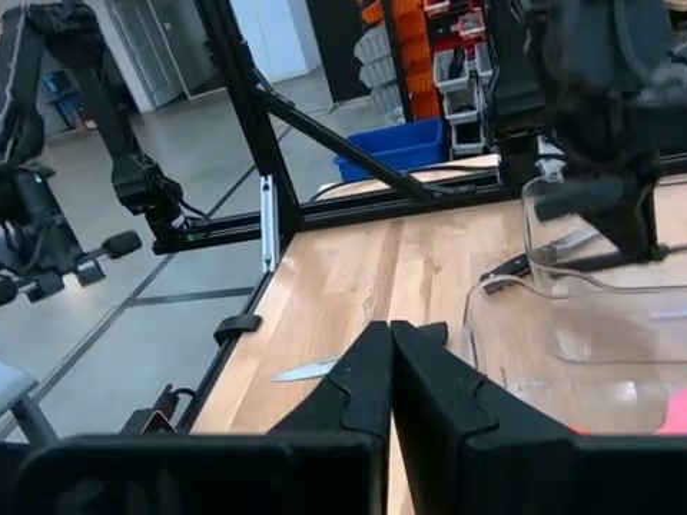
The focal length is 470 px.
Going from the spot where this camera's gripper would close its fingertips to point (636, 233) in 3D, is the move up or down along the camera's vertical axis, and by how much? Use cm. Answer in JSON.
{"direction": "up", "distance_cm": 3.8}

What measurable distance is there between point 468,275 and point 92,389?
2089 mm

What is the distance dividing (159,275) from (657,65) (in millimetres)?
3004

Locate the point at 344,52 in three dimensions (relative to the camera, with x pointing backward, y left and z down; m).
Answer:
(-4.172, -0.008, -1.885)

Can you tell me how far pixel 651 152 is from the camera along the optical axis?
0.35 m

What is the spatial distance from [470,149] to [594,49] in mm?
2054

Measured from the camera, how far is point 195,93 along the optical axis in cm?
603.0

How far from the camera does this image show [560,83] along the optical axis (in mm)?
332

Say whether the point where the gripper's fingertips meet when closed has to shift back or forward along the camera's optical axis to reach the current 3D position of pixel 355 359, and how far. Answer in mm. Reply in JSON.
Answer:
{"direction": "back", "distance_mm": 29}

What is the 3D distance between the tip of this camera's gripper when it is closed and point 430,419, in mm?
40

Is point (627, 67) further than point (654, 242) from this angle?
No

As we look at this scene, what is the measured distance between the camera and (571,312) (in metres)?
0.45

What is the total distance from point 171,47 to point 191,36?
29.1 cm

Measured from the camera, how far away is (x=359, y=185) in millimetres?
842

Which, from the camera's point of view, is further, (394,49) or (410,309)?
(394,49)

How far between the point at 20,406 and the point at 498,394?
126.6 centimetres

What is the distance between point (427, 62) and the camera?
251.1cm

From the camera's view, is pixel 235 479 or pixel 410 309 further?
pixel 410 309

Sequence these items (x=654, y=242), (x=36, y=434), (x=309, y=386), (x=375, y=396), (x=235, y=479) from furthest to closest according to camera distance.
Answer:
(x=36, y=434) > (x=309, y=386) > (x=654, y=242) > (x=375, y=396) > (x=235, y=479)

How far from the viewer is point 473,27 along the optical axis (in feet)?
7.24

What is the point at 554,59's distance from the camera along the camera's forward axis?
1.056ft

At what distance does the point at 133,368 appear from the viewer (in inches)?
83.35

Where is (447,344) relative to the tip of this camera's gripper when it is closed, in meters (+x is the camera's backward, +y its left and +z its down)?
(-0.356, -0.096, 0.070)

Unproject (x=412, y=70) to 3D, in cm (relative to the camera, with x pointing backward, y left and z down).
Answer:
(-261.7, -40.0, -107.4)

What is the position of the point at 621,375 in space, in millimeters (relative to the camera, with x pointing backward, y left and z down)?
(-376, -232, 98)

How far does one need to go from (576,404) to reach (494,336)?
104mm

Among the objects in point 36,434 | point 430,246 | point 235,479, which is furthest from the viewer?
point 36,434
